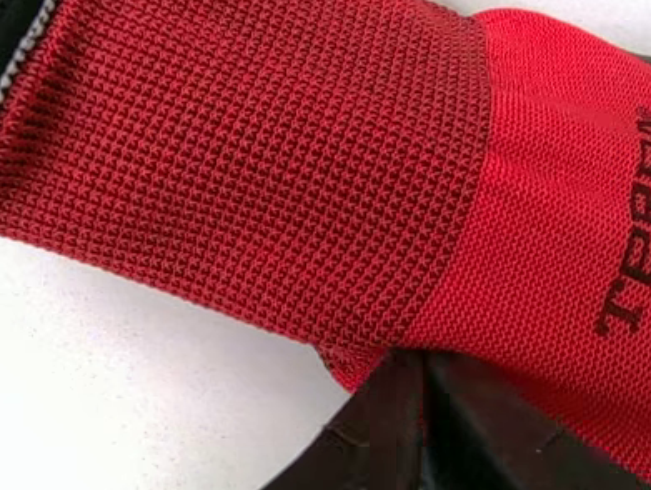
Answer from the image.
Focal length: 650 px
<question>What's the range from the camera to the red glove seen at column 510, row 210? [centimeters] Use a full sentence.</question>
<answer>The camera sees the red glove seen at column 510, row 210 at a depth of 10.7 cm.</answer>
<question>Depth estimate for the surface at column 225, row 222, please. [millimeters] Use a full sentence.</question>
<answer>From the lens, the surface at column 225, row 222 is about 104 mm away.</answer>
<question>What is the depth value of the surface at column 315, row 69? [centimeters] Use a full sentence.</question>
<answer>From where the picture was taken, the surface at column 315, row 69 is about 10.8 cm away.</answer>
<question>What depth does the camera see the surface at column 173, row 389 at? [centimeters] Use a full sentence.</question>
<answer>From the viewpoint of this photo, the surface at column 173, row 389 is 13.9 cm away.</answer>
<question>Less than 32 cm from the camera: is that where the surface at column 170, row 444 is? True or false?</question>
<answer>true</answer>
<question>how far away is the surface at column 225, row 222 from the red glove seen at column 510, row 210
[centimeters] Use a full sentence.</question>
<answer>A straight line from the red glove seen at column 510, row 210 to the surface at column 225, row 222 would be 4.7 cm long.</answer>
